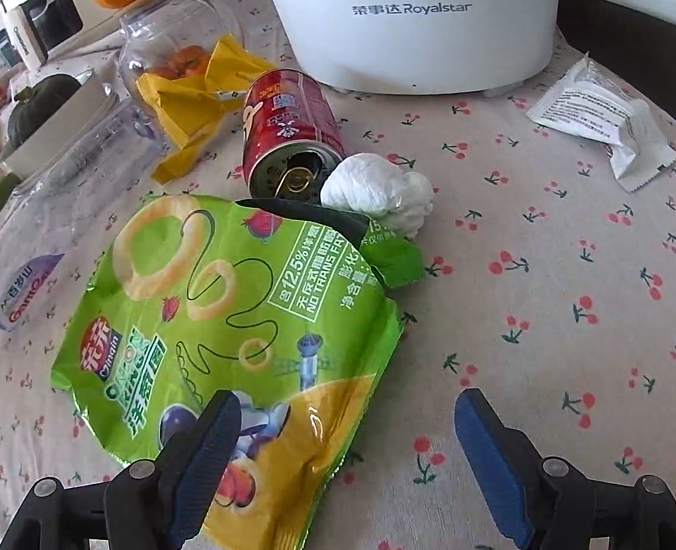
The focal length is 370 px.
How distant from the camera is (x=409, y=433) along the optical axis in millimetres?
123

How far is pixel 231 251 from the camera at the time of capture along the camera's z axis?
6.14 inches

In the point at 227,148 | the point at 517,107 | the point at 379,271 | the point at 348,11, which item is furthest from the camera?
the point at 227,148

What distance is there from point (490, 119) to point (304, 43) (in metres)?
0.135

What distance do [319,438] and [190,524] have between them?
6.1cm

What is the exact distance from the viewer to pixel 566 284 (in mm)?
137

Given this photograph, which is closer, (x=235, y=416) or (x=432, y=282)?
(x=235, y=416)

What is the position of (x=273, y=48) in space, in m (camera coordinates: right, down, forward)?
(-0.068, -0.238, 0.327)

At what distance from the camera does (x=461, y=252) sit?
6.24 inches

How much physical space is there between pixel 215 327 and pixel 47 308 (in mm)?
180

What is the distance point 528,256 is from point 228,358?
0.444ft

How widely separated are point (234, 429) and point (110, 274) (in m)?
0.133

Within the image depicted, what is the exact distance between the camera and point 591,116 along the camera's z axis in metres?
0.161

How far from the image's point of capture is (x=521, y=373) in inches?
4.88

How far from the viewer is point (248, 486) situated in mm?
112

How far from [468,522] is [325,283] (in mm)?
103

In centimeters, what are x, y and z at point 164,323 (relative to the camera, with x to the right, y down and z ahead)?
(-8.1, 2.1, 15.7)

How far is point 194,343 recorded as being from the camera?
5.56 inches

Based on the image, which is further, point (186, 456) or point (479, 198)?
point (479, 198)

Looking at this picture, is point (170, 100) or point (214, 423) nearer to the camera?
point (214, 423)

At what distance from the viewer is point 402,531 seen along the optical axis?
10.4 cm

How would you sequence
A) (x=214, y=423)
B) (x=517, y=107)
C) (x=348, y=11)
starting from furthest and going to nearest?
(x=517, y=107), (x=348, y=11), (x=214, y=423)

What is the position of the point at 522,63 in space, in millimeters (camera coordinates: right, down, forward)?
(118, -140, 188)
